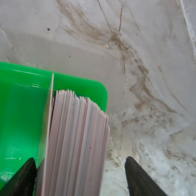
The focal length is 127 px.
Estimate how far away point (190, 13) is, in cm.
15.3
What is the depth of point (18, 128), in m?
0.128
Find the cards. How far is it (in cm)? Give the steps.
Position in the image: (75, 136)
Edge pixels: (46, 147), (105, 156)
Apparent size = sqrt((105 - 46)^2 + (156 - 147)^2) = 60 px
Real size ≈ 3.9 cm
Depth = focal length * real size / apparent size = 127 * 3.9 / 60 = 8.3 cm
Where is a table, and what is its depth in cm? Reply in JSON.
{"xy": [157, 39], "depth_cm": 14.8}
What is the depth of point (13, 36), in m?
0.133
